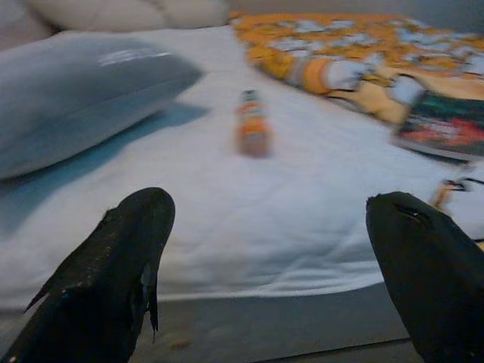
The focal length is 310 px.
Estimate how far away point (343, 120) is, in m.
0.603
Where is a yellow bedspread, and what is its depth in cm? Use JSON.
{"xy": [370, 69], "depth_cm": 67.3}
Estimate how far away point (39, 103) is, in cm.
38.3
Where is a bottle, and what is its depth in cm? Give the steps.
Position in the image: (252, 128)
Endpoints: (238, 123), (267, 123)
Apparent span = 267 − 238 = 29 px
True span ≈ 4.9 cm
Depth = focal length × true span ÷ apparent span = 310 × 4.9 ÷ 29 = 52.4 cm
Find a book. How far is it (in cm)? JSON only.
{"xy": [442, 126], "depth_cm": 52.6}
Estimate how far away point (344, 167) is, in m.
0.492
